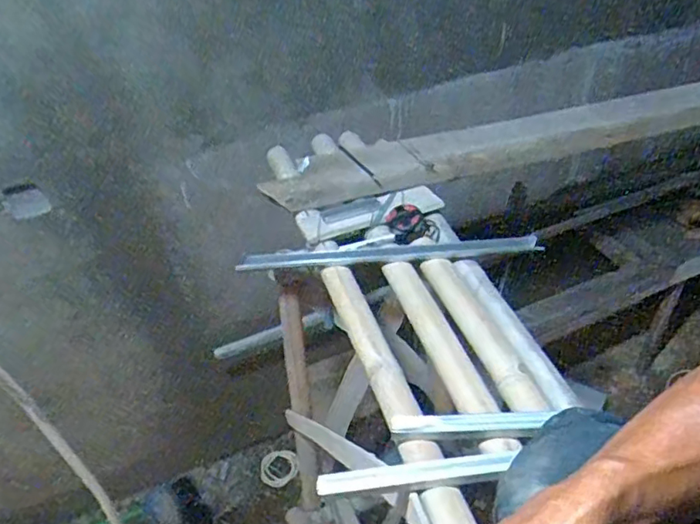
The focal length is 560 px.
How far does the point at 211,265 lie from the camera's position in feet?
6.577

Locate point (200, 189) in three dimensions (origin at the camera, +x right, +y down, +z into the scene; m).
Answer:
(-0.468, -0.228, 1.848)

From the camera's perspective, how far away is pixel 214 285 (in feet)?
6.720

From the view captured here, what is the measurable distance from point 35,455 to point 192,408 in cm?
58.2

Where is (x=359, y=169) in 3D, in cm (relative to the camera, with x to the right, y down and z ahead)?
(2.2, -19.4, 119.9)

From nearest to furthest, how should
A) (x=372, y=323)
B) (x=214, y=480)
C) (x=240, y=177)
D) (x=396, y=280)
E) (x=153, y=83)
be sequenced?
(x=372, y=323) → (x=396, y=280) → (x=153, y=83) → (x=240, y=177) → (x=214, y=480)

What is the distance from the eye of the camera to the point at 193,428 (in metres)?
2.364

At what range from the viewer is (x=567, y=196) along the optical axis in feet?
4.913

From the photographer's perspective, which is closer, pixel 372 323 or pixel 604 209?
pixel 372 323

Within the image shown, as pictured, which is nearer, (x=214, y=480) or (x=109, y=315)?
(x=109, y=315)

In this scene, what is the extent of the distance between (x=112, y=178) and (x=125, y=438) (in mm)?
1108

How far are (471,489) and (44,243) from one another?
62.06 inches

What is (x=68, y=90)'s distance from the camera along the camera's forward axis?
62.41 inches

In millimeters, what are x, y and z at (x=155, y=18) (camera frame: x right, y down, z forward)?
(-487, -616, 1513)

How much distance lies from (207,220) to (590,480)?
174.8 centimetres

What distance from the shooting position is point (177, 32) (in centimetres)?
154.0

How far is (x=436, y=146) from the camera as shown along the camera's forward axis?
1.272 meters

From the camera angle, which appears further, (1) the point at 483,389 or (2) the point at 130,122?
(2) the point at 130,122

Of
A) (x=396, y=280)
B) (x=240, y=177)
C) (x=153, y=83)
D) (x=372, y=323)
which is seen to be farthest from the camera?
(x=240, y=177)

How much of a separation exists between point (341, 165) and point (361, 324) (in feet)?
1.281

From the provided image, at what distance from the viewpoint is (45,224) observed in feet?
5.770

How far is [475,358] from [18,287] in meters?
1.599

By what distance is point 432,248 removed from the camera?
105.3 cm
